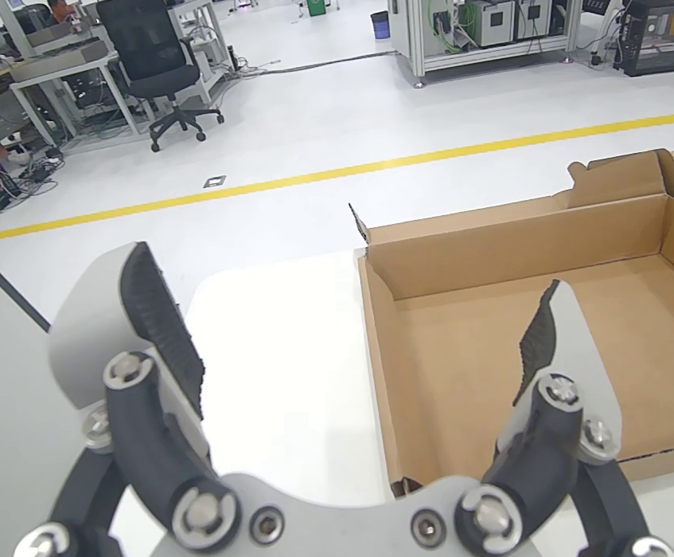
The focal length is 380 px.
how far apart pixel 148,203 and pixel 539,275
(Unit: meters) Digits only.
2.37
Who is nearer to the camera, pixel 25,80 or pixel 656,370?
pixel 656,370
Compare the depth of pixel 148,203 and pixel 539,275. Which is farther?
pixel 148,203
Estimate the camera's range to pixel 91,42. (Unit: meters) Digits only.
2.97
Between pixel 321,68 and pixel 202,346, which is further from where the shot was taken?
pixel 321,68
